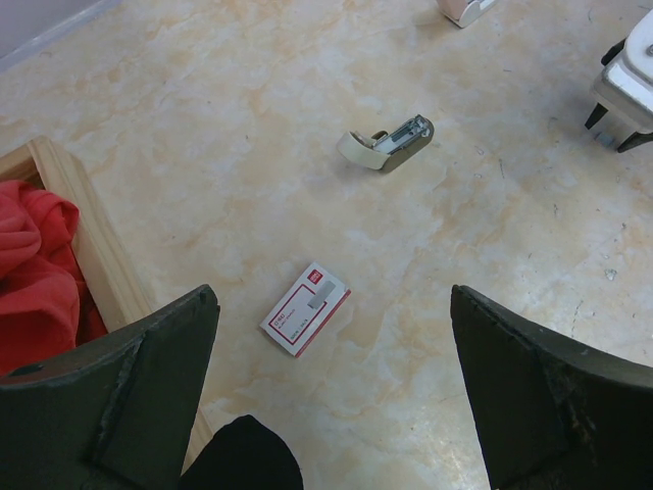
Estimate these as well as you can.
Determine the physical width of the red-and-white box. Measure in mm. Answer: 39 mm.
How long is it, the red-and-white box in mm? Answer: 68 mm.
Say the depth of the red-and-white box. Measure in mm. Answer: 319 mm.
